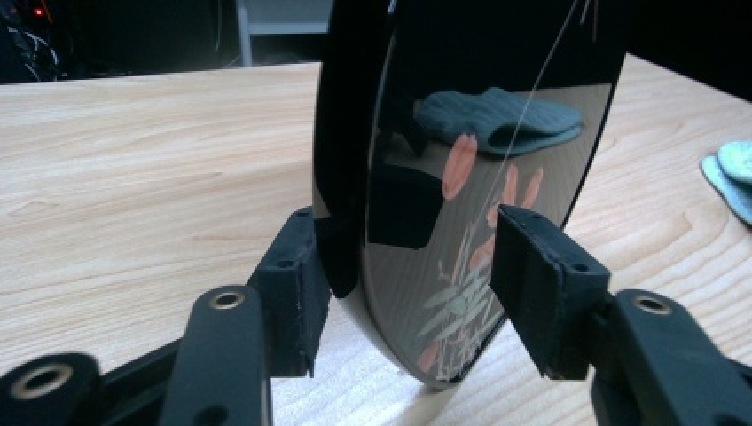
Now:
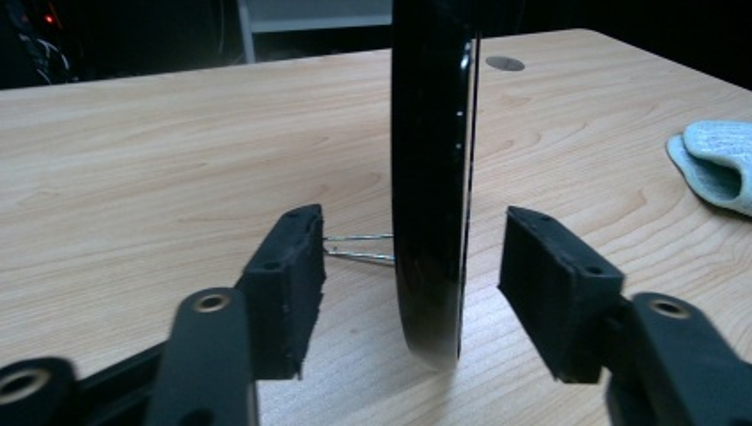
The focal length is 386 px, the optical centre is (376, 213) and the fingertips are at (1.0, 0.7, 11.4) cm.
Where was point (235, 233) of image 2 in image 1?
[256, 254]
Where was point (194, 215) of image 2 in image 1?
[210, 233]
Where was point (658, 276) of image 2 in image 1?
[720, 311]
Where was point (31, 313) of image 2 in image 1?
[24, 348]
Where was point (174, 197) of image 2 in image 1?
[188, 211]
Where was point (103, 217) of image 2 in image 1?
[108, 232]
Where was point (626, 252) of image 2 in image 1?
[682, 283]
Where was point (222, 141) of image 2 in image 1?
[238, 148]
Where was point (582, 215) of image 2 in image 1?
[629, 240]
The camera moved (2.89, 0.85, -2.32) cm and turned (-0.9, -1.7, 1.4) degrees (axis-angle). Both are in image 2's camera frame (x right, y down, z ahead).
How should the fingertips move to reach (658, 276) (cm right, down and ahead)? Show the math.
Match in image 1: (720, 311)
Lens distortion: small
Without the rotation = (720, 311) rotated by (0.9, 1.7, -1.4) degrees = (742, 298)
Parallax in x = 742 − 658 = 84 px
Pixels from centre = 742 − 376 = 366 px
Depth = (focal length × move right − pixels from centre × move ahead) ÷ parallax = (386 × 2.89 − 366 × (-2.32)) ÷ 84 = (1115.54 − (-849.12)) ÷ 84 = 1964.66 ÷ 84 = 23.4 cm
Right of the camera ≈ 17.3 cm
Down from the camera ≈ 3.8 cm
From the fingertips = (right, down, depth) − fingertips = (17.3, 3.8, 23.4) − (1.0, 0.7, 11.4) = (16.3, 3.1, 12.0) cm
Is that point where the fingertips would close? no
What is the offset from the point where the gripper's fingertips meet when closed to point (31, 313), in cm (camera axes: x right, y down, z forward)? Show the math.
Match in image 1: (24, 348)
Lens distortion: small
Without the rotation = (24, 348) rotated by (0.9, 1.7, -1.4) degrees = (49, 346)
Parallax in y = 346 − 313 = 33 px
Pixels from centre = 346 − 213 = 133 px
Depth = (focal length × move down − pixels from centre × move ahead) ÷ parallax = (386 × 0.85 − 133 × (-2.32)) ÷ 33 = (328.1 − (-308.56)) ÷ 33 = 636.66 ÷ 33 = 19.3 cm
Right of the camera = (x − centre x) × depth ÷ focal length = (31 − 376) × 19.3 ÷ 386 = -17.2 cm
Down from the camera = (y − centre y) × depth ÷ focal length = (313 − 213) × 19.3 ÷ 386 = 5.0 cm
From the fingertips = (right, down, depth) − fingertips = (-17.2, 5.0, 19.3) − (1.0, 0.7, 11.4) = (-18.2, 4.3, 7.9) cm
Is that point where the fingertips would close? no
